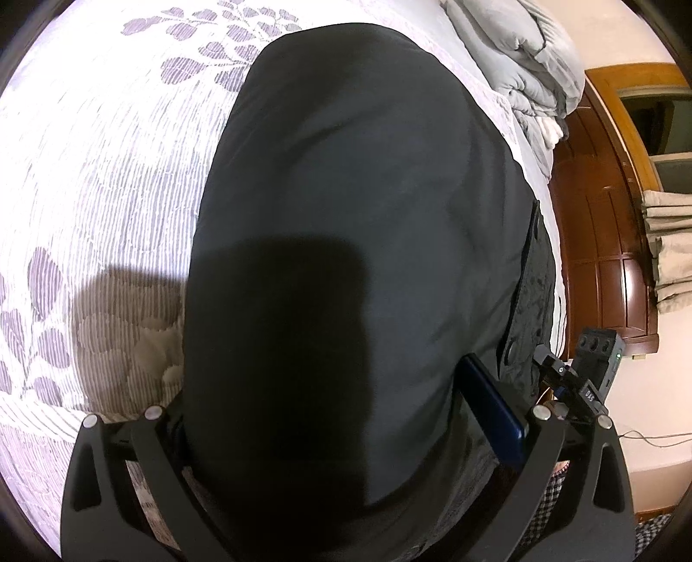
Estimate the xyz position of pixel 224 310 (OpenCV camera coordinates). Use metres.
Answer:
(-0.034, 0.007, 0.067)

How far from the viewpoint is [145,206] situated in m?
0.076

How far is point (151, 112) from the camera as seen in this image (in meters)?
0.074

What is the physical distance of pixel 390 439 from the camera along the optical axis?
0.081 meters

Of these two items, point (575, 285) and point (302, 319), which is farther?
point (575, 285)

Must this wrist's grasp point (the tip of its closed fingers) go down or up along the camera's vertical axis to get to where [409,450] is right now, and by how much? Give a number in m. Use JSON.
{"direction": "down", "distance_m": 0.030}

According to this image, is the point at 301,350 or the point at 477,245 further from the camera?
the point at 477,245

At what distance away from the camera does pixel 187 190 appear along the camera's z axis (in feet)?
0.295

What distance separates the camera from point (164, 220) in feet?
0.270

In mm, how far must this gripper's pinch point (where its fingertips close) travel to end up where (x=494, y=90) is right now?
981

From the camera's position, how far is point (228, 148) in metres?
0.077

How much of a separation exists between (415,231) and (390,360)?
0.045m

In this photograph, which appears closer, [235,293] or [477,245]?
[235,293]

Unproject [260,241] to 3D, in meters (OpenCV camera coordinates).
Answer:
(-0.024, -0.012, 0.070)

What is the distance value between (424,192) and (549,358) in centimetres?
23.2

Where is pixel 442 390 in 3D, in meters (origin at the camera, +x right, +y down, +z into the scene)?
(0.039, 0.044, 0.100)

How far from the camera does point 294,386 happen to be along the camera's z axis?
0.068 meters

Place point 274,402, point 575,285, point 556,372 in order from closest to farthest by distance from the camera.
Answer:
point 274,402, point 556,372, point 575,285

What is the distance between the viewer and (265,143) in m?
0.073

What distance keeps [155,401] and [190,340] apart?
4.4 cm

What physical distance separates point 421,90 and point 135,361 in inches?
6.39

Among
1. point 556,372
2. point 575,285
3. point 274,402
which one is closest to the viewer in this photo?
point 274,402

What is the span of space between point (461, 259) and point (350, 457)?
0.284ft

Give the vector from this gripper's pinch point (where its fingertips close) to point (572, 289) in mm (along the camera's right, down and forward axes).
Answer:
(1048, -10, 780)

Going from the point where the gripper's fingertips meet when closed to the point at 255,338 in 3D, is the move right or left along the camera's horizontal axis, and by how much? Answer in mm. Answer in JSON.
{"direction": "left", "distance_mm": 24}

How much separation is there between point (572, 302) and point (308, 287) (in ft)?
4.429

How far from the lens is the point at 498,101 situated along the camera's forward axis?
1.748 ft
